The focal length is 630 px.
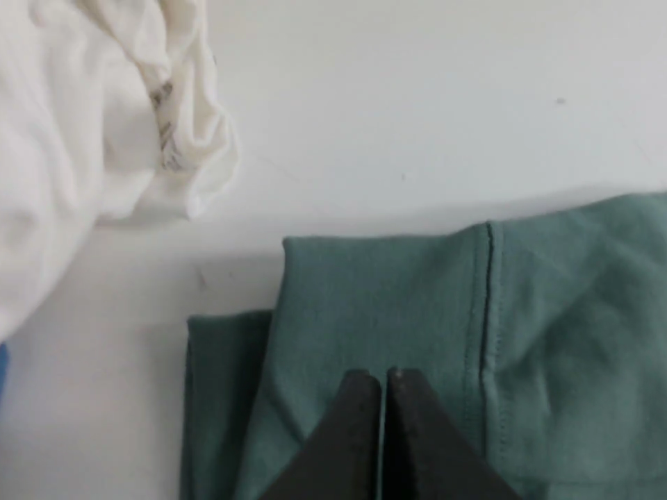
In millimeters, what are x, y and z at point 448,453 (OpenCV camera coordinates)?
(15, 27, 84)

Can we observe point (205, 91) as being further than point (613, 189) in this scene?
No

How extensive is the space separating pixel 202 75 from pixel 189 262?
50mm

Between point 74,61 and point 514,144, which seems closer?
point 74,61

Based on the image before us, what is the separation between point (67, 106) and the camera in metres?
0.14

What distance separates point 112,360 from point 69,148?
5.2cm

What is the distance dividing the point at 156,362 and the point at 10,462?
37 millimetres

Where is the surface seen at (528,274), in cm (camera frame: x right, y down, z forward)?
(5.5, 0.7, 17.5)

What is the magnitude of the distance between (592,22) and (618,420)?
0.15 metres

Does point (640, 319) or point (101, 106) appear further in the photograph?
point (640, 319)

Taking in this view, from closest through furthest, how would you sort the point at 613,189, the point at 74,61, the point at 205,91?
the point at 74,61, the point at 205,91, the point at 613,189

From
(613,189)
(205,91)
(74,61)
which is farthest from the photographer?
(613,189)

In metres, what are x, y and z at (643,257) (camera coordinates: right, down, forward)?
(0.093, 0.002, 0.184)

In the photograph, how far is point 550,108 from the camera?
210 millimetres

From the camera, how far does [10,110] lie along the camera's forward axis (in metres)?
0.13

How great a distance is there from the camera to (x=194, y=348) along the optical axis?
0.525ft

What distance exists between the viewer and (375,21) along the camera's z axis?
21.8cm

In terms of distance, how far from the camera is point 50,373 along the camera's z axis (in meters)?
0.15

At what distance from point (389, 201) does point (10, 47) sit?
10.2 centimetres

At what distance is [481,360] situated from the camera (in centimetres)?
16.1

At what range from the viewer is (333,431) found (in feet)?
0.29

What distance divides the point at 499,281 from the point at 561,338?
0.076 ft

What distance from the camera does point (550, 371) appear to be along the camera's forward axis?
0.16m
